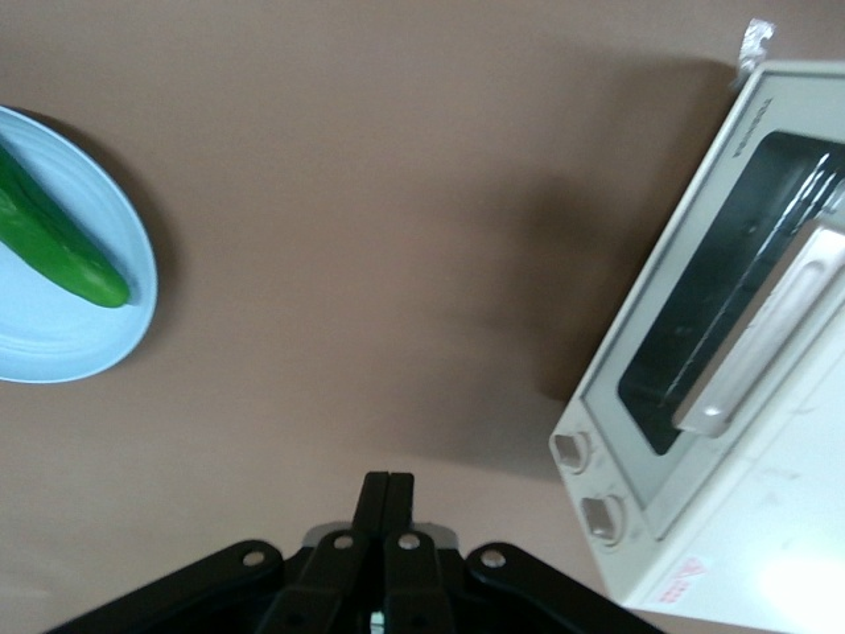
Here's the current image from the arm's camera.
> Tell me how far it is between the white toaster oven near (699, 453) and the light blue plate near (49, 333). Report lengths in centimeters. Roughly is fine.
In the real scene, the white toaster oven near (699, 453) and the light blue plate near (49, 333) are separated by 51 centimetres, point to point.
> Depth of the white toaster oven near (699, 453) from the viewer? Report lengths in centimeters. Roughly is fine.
The photo places the white toaster oven near (699, 453) at a depth of 32 centimetres.
